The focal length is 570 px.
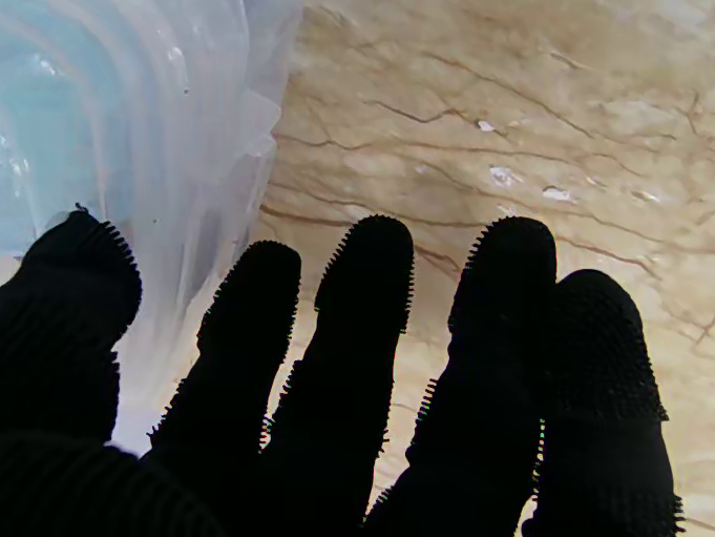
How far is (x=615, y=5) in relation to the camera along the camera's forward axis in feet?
0.41

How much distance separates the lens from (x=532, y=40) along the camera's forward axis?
0.446 ft

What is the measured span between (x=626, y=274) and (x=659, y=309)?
1.4 centimetres

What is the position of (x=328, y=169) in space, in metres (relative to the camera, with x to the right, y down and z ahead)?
(-0.010, -0.031, 0.181)

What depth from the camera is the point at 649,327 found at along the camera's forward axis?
178 mm

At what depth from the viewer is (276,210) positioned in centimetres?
20.0

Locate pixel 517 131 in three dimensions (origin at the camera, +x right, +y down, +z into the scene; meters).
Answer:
(0.040, -0.035, 0.152)

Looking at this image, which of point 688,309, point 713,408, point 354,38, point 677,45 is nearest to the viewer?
point 677,45

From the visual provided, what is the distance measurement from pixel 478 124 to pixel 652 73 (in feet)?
0.13

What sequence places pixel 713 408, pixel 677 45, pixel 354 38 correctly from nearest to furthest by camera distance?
pixel 677 45
pixel 354 38
pixel 713 408

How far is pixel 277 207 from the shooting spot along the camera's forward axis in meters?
0.20

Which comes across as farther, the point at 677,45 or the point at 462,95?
the point at 462,95

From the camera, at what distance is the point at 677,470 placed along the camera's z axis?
0.701 feet

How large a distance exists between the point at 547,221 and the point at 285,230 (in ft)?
0.28

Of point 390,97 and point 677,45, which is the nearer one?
point 677,45

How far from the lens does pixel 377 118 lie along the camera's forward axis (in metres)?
0.16

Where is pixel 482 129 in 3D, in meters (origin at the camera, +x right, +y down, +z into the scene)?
(0.032, -0.036, 0.155)

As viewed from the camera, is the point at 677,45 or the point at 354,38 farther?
the point at 354,38

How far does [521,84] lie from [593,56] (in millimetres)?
16

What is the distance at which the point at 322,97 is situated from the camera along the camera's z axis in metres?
0.16

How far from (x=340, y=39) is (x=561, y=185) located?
0.07 metres

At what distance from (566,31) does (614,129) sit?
0.088ft

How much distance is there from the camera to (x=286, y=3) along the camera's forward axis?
5.83 inches
